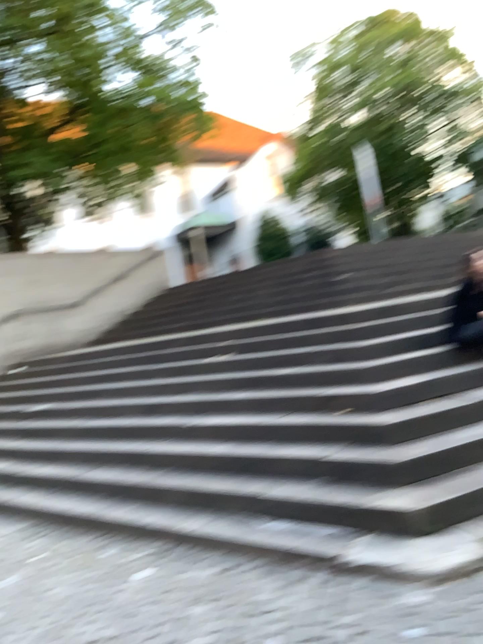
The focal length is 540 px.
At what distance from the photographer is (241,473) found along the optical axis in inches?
155

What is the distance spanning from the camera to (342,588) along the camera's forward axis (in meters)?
2.62

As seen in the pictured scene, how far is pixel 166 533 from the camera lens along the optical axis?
3.64 metres

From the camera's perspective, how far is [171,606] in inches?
109

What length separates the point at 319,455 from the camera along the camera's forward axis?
3.65 metres

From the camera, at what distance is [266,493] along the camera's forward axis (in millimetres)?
3615

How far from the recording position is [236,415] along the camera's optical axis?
4.61 m

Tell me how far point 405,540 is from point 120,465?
106 inches

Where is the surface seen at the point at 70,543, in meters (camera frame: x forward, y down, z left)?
(3.87, 1.63, 1.21)

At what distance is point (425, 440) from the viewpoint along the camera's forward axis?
11.3ft

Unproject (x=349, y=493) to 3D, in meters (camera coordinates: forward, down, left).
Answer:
(3.25, 1.07, -0.66)

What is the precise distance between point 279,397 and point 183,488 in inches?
42.7

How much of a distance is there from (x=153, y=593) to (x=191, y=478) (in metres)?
1.29

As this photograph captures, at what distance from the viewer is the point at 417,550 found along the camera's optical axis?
2.72 meters

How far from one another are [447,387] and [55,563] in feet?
9.92

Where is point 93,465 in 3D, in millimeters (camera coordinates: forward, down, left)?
(4867, 1352, 1323)

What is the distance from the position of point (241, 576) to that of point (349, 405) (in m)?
1.63
